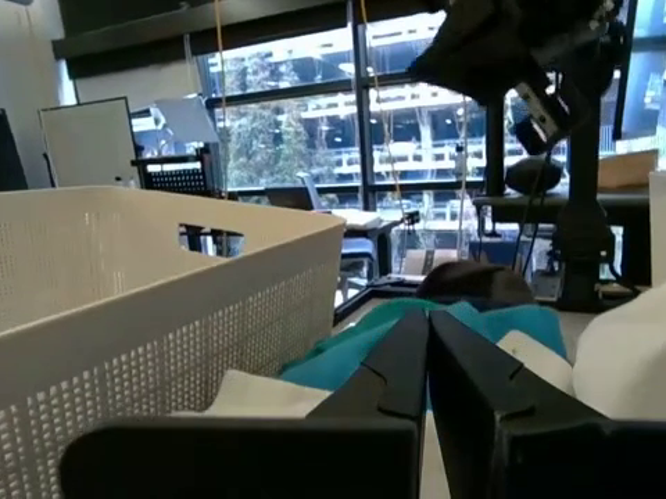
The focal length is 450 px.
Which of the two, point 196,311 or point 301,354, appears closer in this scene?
point 196,311

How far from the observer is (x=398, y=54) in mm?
3147

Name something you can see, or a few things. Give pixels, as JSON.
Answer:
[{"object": "teal cloth", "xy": [342, 358]}]

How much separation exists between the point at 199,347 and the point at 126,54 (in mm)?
4282

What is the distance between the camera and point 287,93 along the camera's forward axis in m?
3.49

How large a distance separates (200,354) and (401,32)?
3332 millimetres

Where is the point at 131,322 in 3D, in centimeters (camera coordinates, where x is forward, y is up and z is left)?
(19.5, -3.0, 8.3)

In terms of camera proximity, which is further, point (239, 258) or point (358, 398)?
point (239, 258)

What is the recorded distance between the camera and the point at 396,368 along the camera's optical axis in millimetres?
72

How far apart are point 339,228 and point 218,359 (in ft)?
0.43

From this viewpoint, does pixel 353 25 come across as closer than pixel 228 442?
No

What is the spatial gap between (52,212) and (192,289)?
295 millimetres

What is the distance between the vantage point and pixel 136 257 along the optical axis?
1.473 feet

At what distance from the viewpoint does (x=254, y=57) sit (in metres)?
3.55

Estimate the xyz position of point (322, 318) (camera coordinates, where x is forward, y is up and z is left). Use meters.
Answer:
(0.339, -0.051, 0.007)

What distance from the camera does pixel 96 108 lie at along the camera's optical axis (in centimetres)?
357.1

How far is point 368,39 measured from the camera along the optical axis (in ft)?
10.53

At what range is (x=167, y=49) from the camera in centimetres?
371.3
